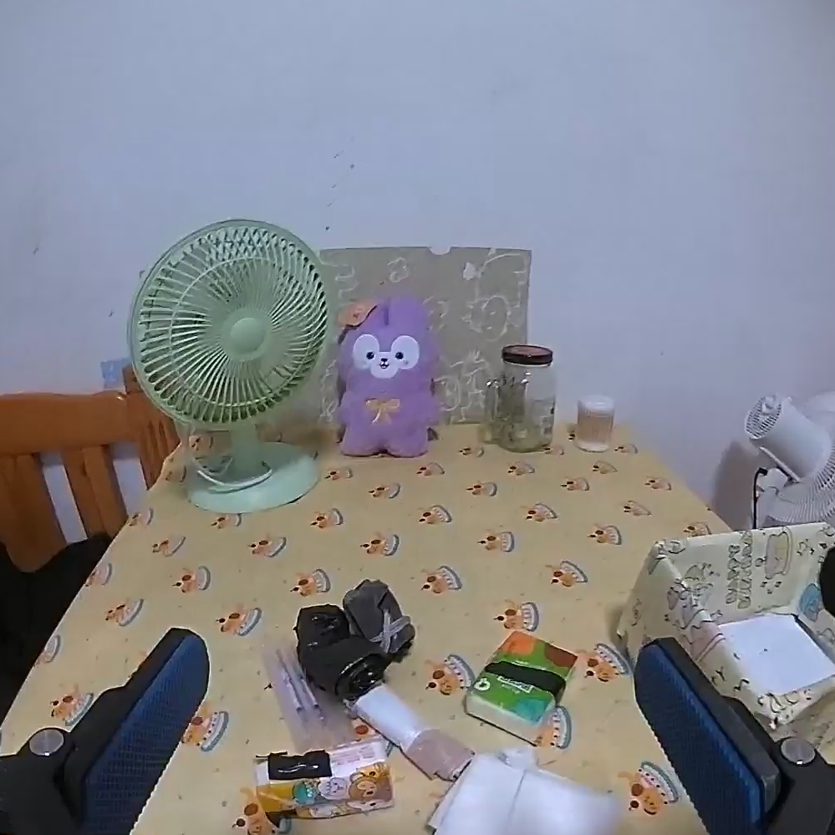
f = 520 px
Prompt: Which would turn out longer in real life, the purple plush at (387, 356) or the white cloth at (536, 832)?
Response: purple plush

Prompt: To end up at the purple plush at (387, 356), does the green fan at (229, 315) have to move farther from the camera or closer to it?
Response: farther

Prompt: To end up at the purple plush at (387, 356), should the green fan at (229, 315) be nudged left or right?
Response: right

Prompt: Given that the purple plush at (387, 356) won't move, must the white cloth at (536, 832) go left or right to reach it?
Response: left

